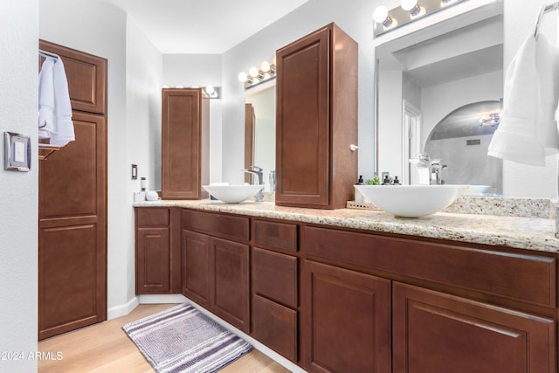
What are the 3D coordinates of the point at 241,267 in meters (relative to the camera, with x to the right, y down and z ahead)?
(-0.24, 0.51, 1.69)

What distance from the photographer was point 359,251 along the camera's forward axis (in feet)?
3.66

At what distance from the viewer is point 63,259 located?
1.92 meters

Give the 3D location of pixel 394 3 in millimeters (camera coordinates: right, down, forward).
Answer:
(715, -1142, 1685)

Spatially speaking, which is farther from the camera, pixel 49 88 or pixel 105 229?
pixel 105 229

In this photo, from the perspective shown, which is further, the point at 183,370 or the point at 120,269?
the point at 120,269

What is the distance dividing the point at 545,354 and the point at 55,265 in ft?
8.41

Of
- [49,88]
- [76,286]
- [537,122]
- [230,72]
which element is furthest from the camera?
[230,72]

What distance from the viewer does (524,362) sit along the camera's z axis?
76 cm

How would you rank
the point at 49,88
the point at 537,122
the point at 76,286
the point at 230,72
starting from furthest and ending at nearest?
1. the point at 230,72
2. the point at 76,286
3. the point at 49,88
4. the point at 537,122

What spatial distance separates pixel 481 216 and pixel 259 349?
1488 mm

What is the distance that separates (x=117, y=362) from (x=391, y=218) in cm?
179

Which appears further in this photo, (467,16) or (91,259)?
(91,259)

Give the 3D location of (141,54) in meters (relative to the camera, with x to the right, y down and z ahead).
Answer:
(-1.30, -1.25, 2.55)

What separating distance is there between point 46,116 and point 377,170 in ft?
6.17

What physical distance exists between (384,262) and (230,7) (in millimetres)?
2298

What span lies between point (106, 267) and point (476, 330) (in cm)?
240

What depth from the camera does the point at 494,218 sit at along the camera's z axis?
1205mm

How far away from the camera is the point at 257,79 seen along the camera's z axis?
2605mm

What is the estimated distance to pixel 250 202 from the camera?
7.65ft

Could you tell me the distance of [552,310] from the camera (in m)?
0.72

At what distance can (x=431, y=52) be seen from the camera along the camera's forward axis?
1.56m

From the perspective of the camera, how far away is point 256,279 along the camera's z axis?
159 cm
